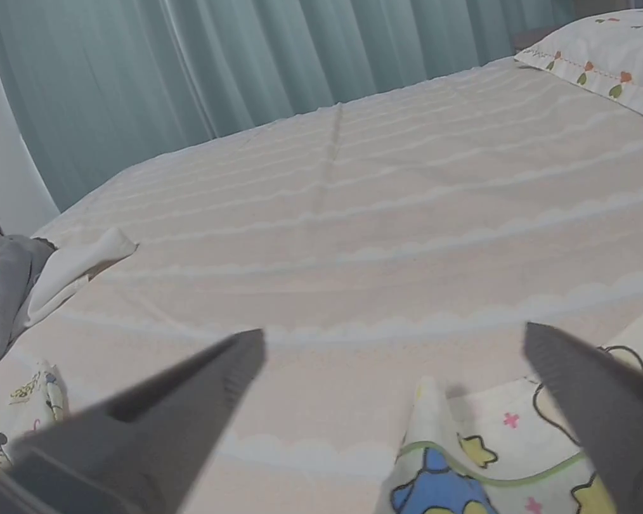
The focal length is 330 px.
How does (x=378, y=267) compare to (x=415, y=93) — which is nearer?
(x=378, y=267)

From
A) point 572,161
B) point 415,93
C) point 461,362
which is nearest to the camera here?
point 461,362

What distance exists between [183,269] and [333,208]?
17.9 centimetres

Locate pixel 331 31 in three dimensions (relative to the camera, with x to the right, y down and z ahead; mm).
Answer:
(9, -806, 1011)

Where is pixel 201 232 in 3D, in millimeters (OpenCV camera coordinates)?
(-160, -28, 440)

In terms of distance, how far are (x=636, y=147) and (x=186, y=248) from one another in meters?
0.511

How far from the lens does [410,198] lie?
1.013 ft

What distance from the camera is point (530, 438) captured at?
0.117 m

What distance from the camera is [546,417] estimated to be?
0.391 ft

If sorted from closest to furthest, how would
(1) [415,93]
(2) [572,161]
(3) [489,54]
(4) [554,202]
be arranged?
(4) [554,202] < (2) [572,161] < (1) [415,93] < (3) [489,54]

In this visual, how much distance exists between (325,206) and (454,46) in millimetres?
1003

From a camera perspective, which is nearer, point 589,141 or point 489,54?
point 589,141

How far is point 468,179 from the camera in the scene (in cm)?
29.4

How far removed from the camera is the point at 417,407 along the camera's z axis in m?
0.136

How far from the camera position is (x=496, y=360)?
0.498 ft

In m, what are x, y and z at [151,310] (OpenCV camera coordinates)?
(-0.167, 0.057, 0.321)

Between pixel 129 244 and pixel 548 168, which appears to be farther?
pixel 129 244

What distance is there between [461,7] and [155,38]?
4.253 feet

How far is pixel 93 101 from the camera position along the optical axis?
1.478m

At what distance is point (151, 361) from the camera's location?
0.257m

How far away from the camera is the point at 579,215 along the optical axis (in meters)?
0.190

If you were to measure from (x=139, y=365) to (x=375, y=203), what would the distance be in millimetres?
256

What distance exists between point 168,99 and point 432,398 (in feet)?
5.160
